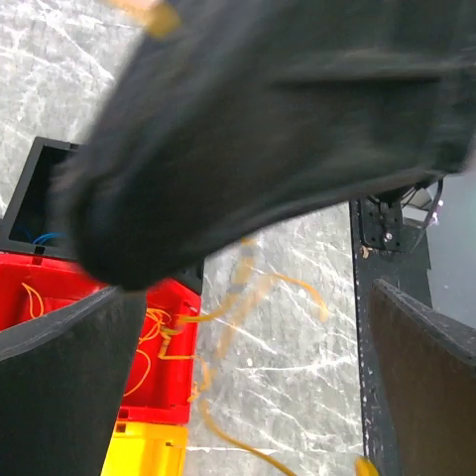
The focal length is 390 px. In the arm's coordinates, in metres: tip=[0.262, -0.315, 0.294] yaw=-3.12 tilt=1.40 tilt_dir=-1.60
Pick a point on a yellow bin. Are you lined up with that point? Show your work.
Yellow bin: pixel (144, 448)
Spot straight below the gripper: (256, 286)
Offset right in the image ≈ -0.027 m
Offset up in the image ≈ -0.054 m
Image right, in the arm's axes = (cos(yaw), sin(yaw)) = (cos(-3.12), sin(-3.12)) = (-1.000, -0.022)
Image up, in the arm's axes = (-sin(yaw), cos(yaw)) = (0.022, -1.000)
Move = offset right × image right + offset up × image up = -0.027 × (-1.000, -0.022) + (-0.054) × (0.022, -1.000) = (0.026, 0.055) m
New position = tip + move = (0.262, -0.315) + (0.026, 0.055) = (0.288, -0.260) m
Length of the move = √(0.026² + 0.055²) = 0.061 m
Lined up (within 0.02 m)? 0.061 ≥ 0.02, so no
